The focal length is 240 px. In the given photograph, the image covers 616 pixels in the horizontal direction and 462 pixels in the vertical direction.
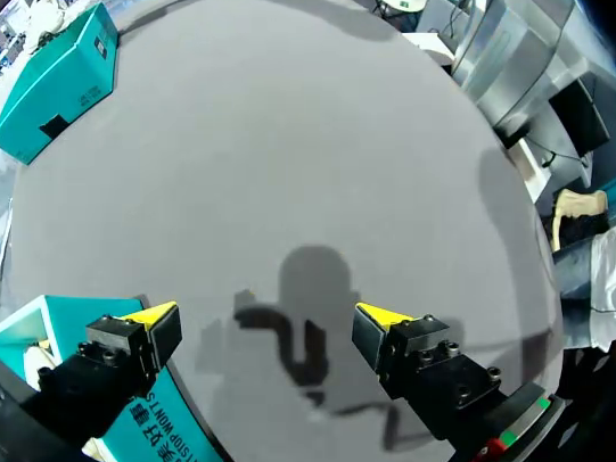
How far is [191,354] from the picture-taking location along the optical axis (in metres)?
0.21

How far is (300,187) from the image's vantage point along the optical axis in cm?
26.8

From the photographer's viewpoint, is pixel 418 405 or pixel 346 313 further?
pixel 346 313

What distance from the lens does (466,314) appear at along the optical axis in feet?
0.81

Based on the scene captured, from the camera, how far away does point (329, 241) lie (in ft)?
0.84

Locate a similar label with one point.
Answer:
(166, 450)

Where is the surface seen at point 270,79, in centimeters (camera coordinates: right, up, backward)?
(-5.0, 22.7, -30.6)

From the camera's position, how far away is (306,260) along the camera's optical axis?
24.9 cm

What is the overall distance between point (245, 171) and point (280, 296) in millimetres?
147

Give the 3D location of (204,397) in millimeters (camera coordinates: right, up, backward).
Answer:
(-108, -190, -204)

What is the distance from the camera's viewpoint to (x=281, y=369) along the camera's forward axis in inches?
8.69

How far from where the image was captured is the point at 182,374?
8.17 inches

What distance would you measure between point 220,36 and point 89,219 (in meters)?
0.41

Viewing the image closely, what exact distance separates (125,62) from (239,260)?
1.699ft

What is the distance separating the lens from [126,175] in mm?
255

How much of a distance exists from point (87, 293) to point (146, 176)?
18.4cm

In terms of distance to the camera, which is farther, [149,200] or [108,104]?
[108,104]

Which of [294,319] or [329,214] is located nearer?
[294,319]
